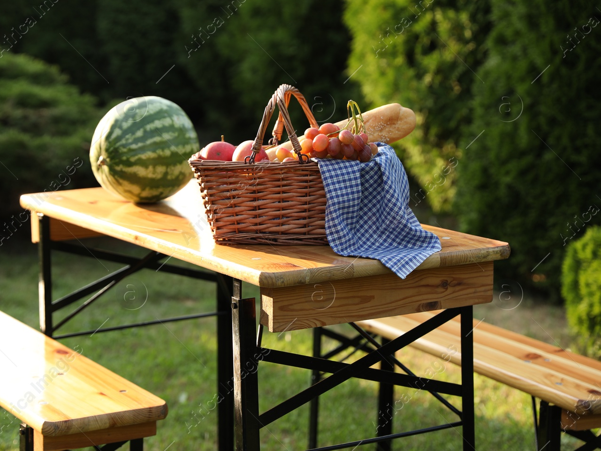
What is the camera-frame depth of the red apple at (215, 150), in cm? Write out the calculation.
Opposite edges: (200, 150), (233, 152)
Actual size parallel to the image plane ≈ 6.2 cm
Size in pixels = √((233 − 200)² + (152 − 150)²) = 33 px
Focal length ≈ 2210 px
Depth = focal length × actual size / size in pixels = 2210 × 6.2 / 33 = 415.2 cm
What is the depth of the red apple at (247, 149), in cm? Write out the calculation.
Opposite edges: (232, 157), (268, 157)
Actual size parallel to the image plane ≈ 6.7 cm
Size in pixels = 268 − 232 = 36 px
Depth = focal length × actual size / size in pixels = 2210 × 6.7 / 36 = 411.3 cm
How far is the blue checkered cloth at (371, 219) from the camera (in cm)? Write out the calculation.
Opposite edges: (344, 160), (402, 278)
Actual size parallel to the image plane ≈ 24.3 cm
Size in pixels = √((402 − 344)² + (278 − 160)²) = 131 px
Depth = focal length × actual size / size in pixels = 2210 × 24.3 / 131 = 409.9 cm
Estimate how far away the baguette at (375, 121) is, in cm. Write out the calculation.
Opposite edges: (336, 124), (415, 119)
Actual size parallel to the image plane ≈ 15.3 cm
Size in pixels = √((415 − 336)² + (124 − 119)²) = 79 px
Depth = focal length × actual size / size in pixels = 2210 × 15.3 / 79 = 428.0 cm
